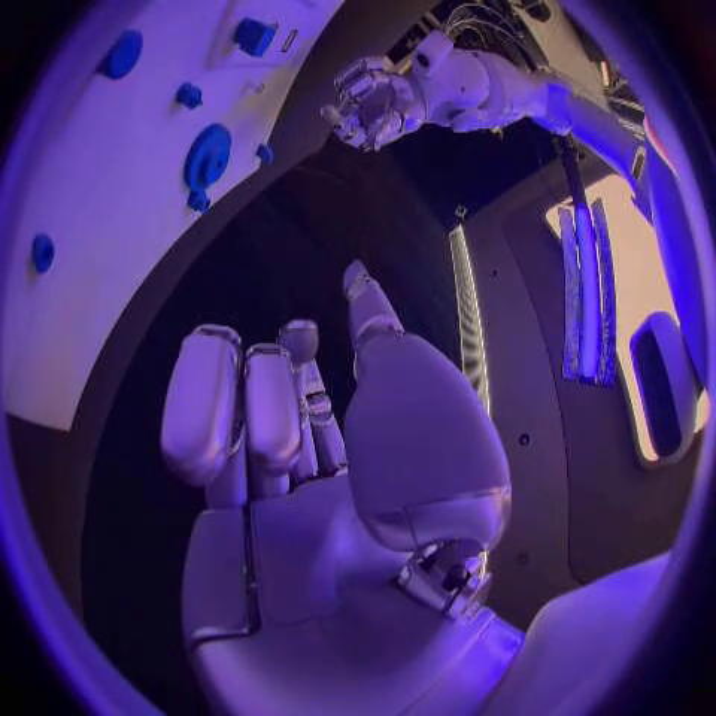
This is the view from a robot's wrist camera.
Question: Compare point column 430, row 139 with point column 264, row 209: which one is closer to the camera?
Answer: Point column 264, row 209.

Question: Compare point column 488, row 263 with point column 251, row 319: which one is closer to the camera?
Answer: Point column 251, row 319.

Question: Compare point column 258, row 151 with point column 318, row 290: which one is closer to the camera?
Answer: Point column 258, row 151.

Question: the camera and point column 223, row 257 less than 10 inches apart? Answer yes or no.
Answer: No.

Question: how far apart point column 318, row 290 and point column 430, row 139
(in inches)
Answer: 93.6 inches.

